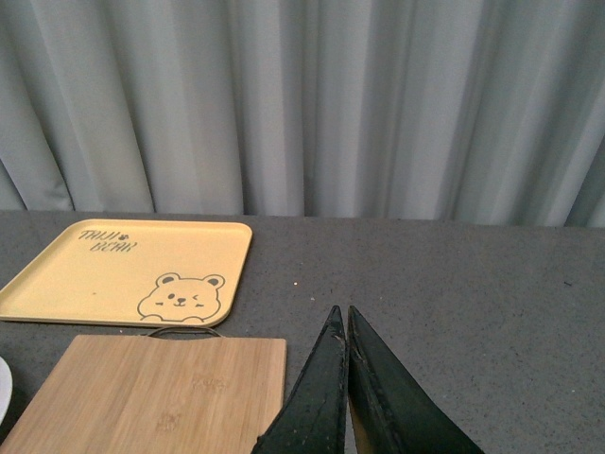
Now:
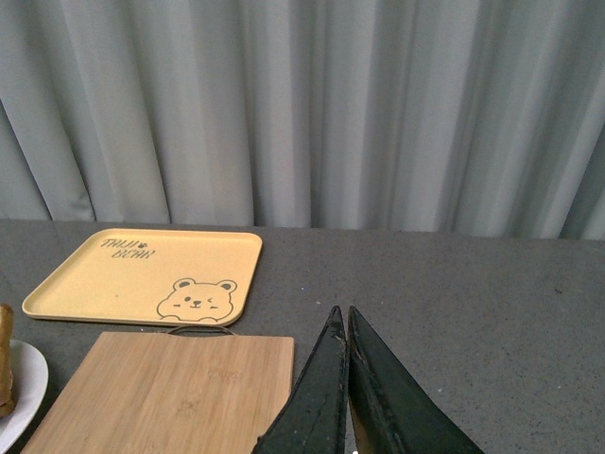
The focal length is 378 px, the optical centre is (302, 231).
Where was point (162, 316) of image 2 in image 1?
[143, 316]
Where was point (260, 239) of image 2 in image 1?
[250, 230]
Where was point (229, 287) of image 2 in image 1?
[216, 282]
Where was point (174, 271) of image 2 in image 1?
[157, 266]
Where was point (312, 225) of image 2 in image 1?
[305, 213]
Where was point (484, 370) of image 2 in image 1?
[492, 372]
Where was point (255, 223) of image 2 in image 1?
[245, 212]
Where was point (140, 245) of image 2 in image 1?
[121, 237]
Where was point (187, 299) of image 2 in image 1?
[171, 296]
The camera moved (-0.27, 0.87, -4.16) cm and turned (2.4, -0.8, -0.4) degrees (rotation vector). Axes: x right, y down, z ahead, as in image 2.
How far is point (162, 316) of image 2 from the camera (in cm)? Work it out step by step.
Same point in image 1: (143, 316)
Lens distortion: small
With the camera's turn undone = (143, 316) rotated by (-2.4, 0.8, 0.4) degrees = (147, 331)
Parallax in x = 147 - 162 = -15 px
Pixels from centre = 147 - 302 = -155 px
Depth = (focal length * move right - pixels from centre * move ahead) / parallax = (378 * (-0.27) - (-155) * (-4.16)) / (-15) = (-102.06 - 644.8) / (-15) = -746.86 / (-15) = 49.8 cm
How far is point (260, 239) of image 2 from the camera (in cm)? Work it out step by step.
Same point in image 1: (250, 230)
Lens distortion: small
With the camera's turn undone = (250, 230) rotated by (-2.4, 0.8, 0.4) degrees = (255, 245)
Parallax in y = 245 - 239 = 6 px, too small to triangulate
Depth ≈ 65.9 cm
